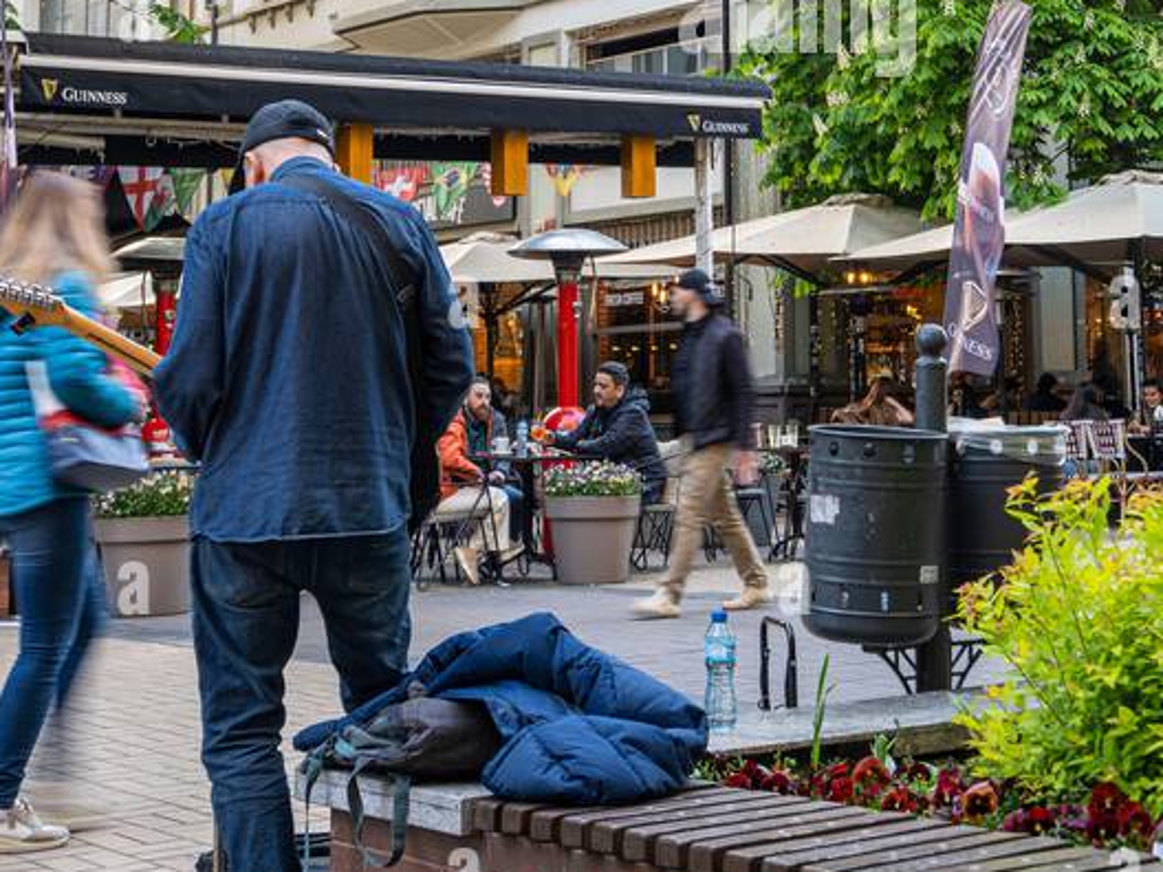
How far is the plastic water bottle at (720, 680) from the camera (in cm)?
600.0
